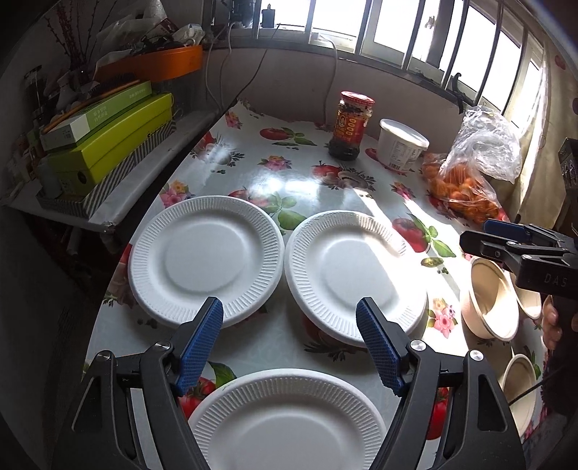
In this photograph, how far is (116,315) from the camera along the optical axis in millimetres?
174

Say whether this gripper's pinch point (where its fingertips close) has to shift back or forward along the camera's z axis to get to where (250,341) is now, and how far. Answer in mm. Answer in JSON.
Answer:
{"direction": "forward", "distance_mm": 58}

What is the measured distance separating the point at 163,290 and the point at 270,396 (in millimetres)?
142

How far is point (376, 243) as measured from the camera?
0.922 feet

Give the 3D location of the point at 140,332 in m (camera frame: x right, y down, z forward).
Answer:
(-0.147, 0.090, 0.173)

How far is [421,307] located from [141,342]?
0.301 meters

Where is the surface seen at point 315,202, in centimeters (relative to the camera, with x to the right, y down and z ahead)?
(4.1, -5.9, 31.9)

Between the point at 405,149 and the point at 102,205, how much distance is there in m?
0.574

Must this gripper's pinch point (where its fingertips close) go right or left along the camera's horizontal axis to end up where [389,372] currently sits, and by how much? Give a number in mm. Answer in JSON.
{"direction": "right", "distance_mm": 40}

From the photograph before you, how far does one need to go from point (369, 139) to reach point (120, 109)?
59.5 centimetres

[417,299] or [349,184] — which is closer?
[417,299]

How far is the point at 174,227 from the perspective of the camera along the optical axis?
247 millimetres

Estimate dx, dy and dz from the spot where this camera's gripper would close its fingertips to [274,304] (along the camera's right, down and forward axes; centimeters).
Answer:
(-1.3, 2.6, 8.5)

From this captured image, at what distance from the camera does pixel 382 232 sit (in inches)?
11.05

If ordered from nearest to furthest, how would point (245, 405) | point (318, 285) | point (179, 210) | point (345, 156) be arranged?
point (245, 405)
point (318, 285)
point (179, 210)
point (345, 156)

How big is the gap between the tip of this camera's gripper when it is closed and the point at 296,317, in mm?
88

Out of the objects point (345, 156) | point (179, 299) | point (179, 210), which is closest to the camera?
point (179, 299)

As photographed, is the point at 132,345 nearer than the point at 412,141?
Yes

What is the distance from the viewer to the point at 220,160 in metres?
0.357

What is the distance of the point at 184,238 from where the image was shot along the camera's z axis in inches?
9.54

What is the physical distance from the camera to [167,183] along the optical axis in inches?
10.72

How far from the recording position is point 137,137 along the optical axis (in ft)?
1.054

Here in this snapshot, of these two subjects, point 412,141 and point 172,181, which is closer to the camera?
point 172,181

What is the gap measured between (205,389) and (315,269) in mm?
167

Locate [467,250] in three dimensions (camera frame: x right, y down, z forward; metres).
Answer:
(0.142, 0.006, 0.133)

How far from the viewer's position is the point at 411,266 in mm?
261

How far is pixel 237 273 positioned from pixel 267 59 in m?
0.559
